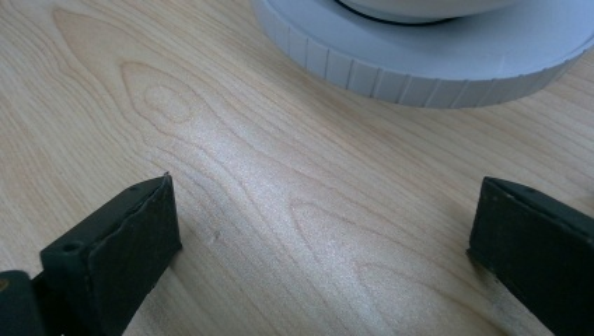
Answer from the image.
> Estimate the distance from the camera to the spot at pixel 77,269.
51 mm or so.
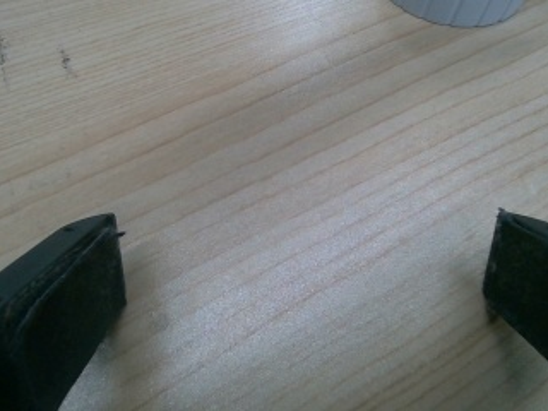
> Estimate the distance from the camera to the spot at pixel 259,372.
88 mm or so.
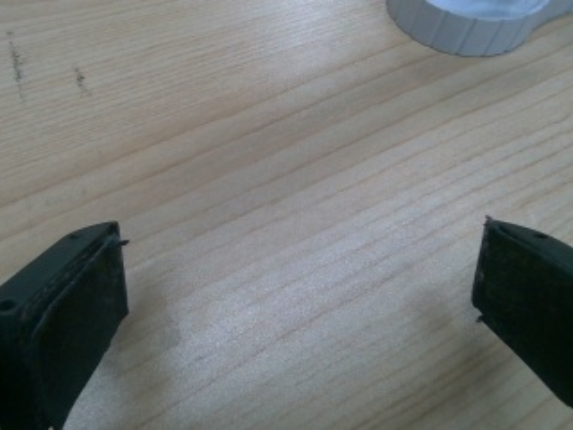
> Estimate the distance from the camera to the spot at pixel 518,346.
82 mm or so.
